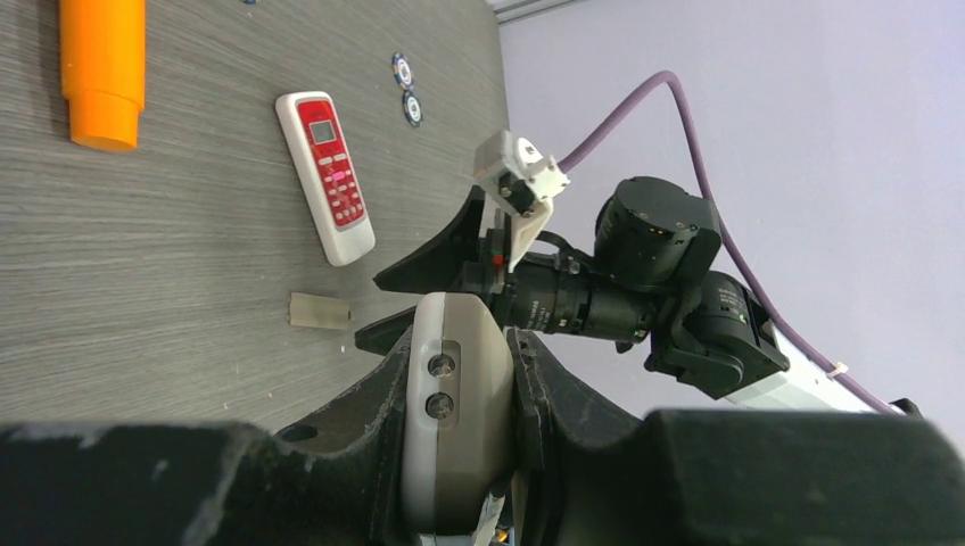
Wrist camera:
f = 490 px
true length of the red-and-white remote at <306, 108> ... 13.2 cm
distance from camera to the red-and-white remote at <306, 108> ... 36.4 cm
